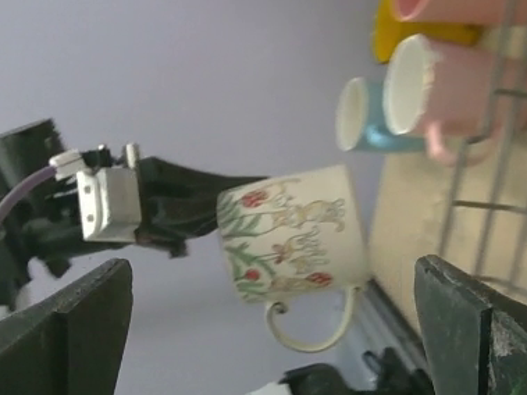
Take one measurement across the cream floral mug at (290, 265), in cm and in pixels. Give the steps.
Physical span ≈ 10.8 cm
Opposite edges: (232, 278), (366, 249)
Span in pixels = sqrt((366 - 232)^2 + (278 - 249)^2) = 137 px
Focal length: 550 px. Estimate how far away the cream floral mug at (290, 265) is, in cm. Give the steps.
Depth = focal length * physical span / span in pixels = 550 * 10.8 / 137 = 43.4 cm
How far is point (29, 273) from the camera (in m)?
0.474
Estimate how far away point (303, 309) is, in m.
0.894
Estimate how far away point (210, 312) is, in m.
0.856
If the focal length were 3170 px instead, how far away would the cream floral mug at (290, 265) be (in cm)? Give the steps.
Depth = focal length * physical span / span in pixels = 3170 * 10.8 / 137 = 249.9 cm
